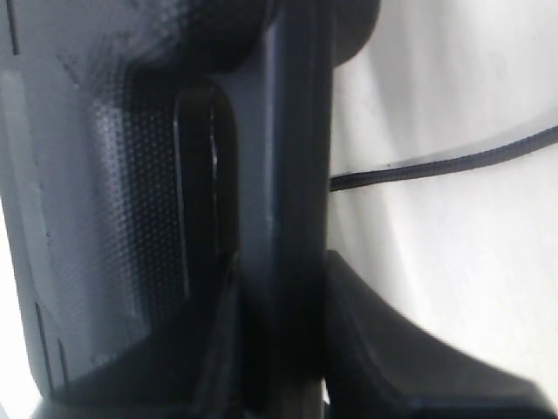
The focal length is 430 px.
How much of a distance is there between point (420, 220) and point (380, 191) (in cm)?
2.4

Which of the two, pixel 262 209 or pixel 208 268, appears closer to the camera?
pixel 262 209

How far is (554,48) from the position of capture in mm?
174

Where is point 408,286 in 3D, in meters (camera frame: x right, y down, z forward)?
(0.069, 0.051, 0.228)

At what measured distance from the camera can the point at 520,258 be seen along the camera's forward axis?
20.3 centimetres

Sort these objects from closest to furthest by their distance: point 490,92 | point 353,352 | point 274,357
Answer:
point 353,352
point 274,357
point 490,92

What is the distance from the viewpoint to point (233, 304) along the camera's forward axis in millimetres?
92

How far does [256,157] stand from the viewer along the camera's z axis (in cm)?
9.2

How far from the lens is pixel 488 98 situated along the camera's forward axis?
188mm

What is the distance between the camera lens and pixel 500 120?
188mm

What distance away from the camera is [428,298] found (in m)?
0.226

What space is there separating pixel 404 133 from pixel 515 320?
10.7 cm

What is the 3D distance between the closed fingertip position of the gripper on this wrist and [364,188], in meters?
0.114

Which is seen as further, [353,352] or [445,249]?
[445,249]

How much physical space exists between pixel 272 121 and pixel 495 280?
17.2 centimetres

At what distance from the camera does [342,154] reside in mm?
219

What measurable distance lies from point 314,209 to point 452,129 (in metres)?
0.128

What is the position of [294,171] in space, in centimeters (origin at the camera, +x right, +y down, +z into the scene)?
(0.4, -0.4, 9.1)

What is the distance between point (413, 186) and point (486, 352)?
95 millimetres

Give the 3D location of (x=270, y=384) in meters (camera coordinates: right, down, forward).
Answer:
(-0.002, 0.045, 0.099)

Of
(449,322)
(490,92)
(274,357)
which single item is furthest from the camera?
(449,322)

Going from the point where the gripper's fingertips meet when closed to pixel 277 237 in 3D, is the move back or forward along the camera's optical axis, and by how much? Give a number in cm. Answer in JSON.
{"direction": "back", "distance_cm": 2.8}

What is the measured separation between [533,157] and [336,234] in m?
0.099

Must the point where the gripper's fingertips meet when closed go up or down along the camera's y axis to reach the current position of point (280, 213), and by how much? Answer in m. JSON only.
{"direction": "up", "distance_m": 0.027}

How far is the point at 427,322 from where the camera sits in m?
0.230

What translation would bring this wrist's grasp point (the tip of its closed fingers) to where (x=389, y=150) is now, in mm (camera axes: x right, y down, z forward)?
(53, -51, 90)

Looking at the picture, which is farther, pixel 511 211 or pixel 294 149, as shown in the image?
pixel 511 211
